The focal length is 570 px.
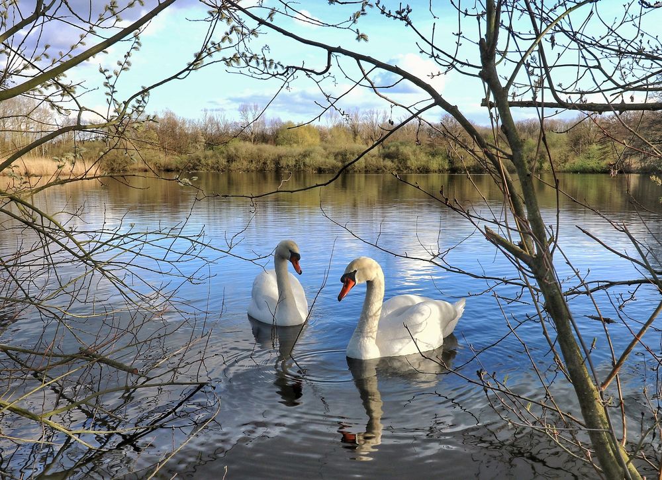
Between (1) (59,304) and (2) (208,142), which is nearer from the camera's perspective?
(2) (208,142)

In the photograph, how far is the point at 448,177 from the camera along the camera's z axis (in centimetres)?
4609

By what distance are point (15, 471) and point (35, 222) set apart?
2051mm

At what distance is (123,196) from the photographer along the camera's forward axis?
2636 cm

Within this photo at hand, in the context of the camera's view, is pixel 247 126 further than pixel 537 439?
No

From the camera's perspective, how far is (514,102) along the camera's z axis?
2.45 m

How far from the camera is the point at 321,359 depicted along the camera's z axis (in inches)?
278

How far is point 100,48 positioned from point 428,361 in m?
5.19

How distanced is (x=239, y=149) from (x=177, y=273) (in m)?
47.4

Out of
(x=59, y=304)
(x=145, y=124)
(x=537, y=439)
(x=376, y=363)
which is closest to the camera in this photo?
(x=145, y=124)

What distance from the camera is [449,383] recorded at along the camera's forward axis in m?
6.21

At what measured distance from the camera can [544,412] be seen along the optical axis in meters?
3.01

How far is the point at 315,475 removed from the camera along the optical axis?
4.46 meters

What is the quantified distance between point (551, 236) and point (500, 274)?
30.0 feet

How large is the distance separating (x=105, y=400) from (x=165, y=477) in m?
1.53

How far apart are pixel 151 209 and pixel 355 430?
17.3 meters

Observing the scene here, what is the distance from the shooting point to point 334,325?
8.41 m

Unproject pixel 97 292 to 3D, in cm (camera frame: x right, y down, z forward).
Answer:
(-406, 92, 990)

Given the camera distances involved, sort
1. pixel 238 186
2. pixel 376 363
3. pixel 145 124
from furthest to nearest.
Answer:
pixel 238 186, pixel 376 363, pixel 145 124

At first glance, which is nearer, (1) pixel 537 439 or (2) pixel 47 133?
(2) pixel 47 133

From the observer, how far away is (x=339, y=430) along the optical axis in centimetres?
518

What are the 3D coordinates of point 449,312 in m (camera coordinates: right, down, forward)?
(1.61, 0.98, 7.71)

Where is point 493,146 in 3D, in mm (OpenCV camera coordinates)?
(604, -347, 2115)
